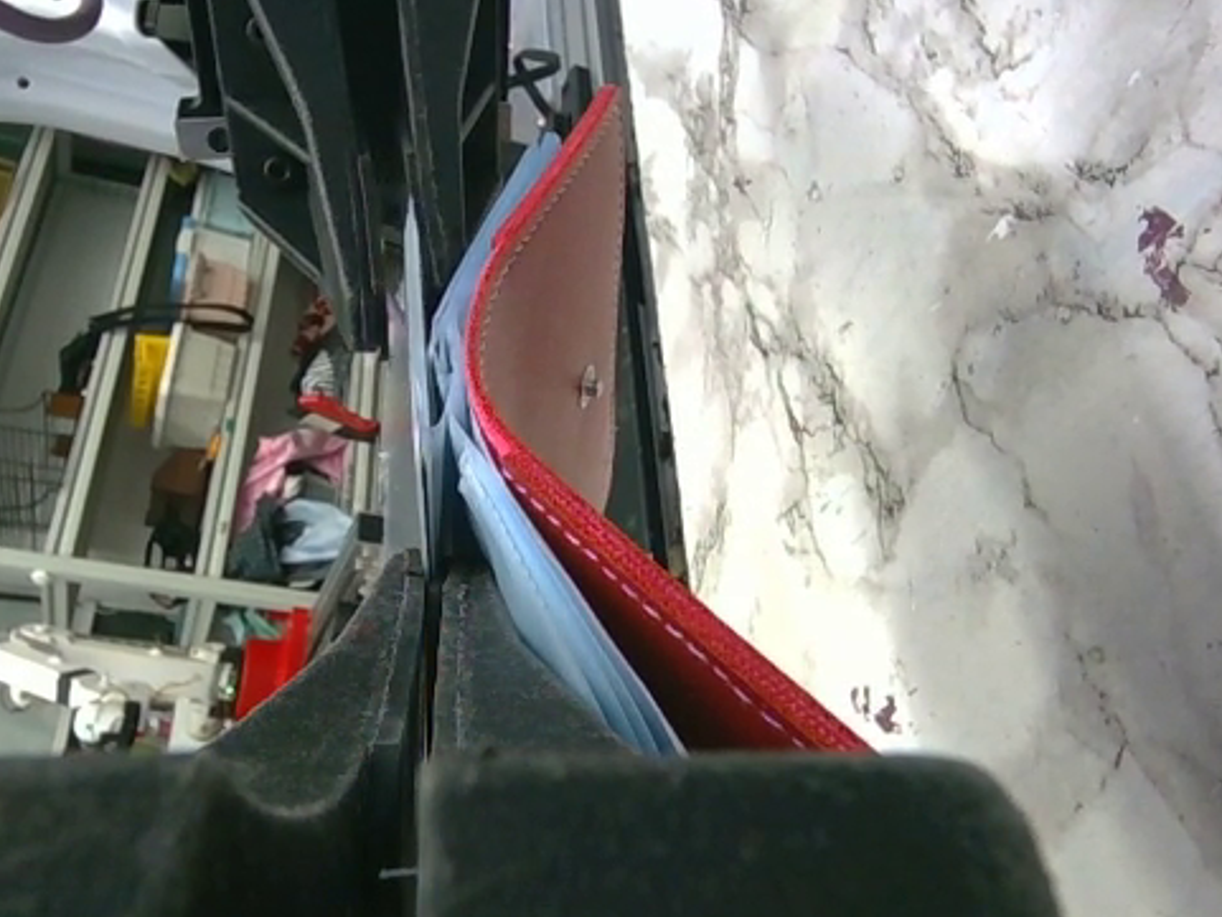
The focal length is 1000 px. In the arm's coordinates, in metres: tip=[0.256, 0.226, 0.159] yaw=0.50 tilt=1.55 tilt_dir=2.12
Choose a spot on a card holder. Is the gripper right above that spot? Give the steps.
Card holder: pixel (544, 316)
Where the gripper would land: (1177, 699)
Offset right in the image ≈ 0.023 m, ignoring height (the point only appears left of the landing spot because of the viewpoint)
Offset up in the image ≈ 0.035 m
Image right, in the arm's axes = (cos(yaw), sin(yaw)) = (cos(0.50), sin(0.50)) = (0.878, 0.479)
Image up, in the arm's axes = (-sin(yaw), cos(yaw)) = (-0.479, 0.878)
Move = offset right * image right + offset up * image up = 0.023 * (0.878, 0.479) + 0.035 * (-0.479, 0.878) = (0.003, 0.042) m
Goal = tip + move = (0.256, 0.226) + (0.003, 0.042) = (0.259, 0.268) m
Length of the move = sqrt(0.003^2 + 0.042^2) = 0.042 m
Lined up (within 0.02 m)? 0.042 >= 0.02, so no
